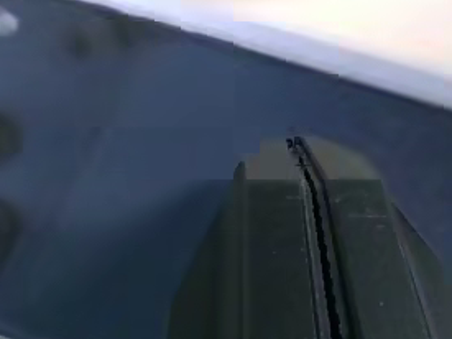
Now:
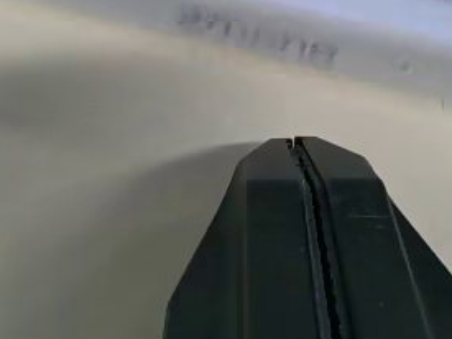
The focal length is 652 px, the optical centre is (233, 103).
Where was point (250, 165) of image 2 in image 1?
on the gripper
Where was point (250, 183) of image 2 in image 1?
on the gripper
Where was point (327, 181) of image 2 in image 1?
on the gripper
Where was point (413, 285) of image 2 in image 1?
on the gripper
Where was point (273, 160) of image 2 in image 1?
on the gripper
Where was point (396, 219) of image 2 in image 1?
on the gripper
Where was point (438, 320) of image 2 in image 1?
on the gripper
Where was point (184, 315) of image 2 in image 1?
on the gripper
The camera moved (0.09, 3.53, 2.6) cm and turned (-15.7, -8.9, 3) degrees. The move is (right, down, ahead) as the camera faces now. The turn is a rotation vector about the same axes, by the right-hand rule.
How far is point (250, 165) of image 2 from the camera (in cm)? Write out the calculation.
In image 1: it moves with the camera, so can't triangulate
Estimated depth ≈ 8.2 cm
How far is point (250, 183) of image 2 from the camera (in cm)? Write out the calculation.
In image 1: it moves with the camera, so can't triangulate
Estimated depth ≈ 7.7 cm
